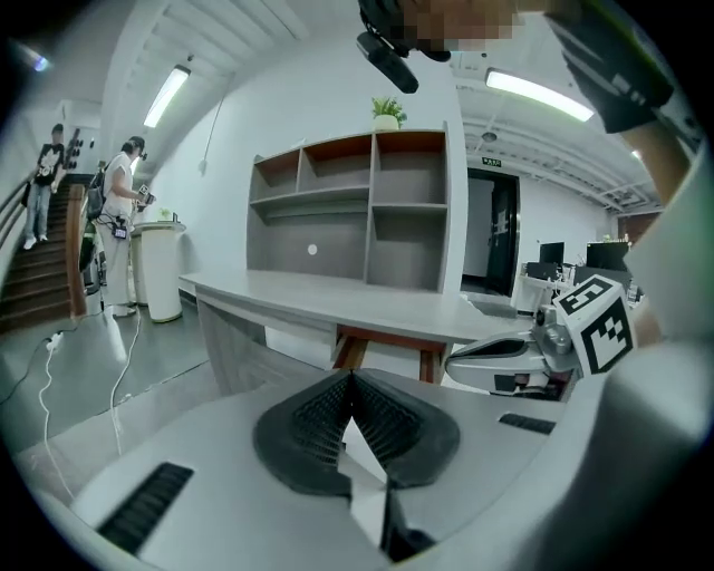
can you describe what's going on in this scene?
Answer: it's an indoor space with a grey desk and a shelf unit against a white wall, seen past a gripper in the foreground. two people are on the left, one on the stairs and one standing by a round white counter. on the right there's a dark doorway and some desks with monitors.
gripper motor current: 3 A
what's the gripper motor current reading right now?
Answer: the gripper motor current is 3 A.
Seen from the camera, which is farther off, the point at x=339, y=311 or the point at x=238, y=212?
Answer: The point at x=238, y=212.
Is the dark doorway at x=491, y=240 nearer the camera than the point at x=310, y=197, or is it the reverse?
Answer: The point at x=310, y=197.
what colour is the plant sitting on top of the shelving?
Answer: green
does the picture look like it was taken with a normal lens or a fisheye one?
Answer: a fisheye one, with dark corners
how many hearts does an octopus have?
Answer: an octopus has three hearts.
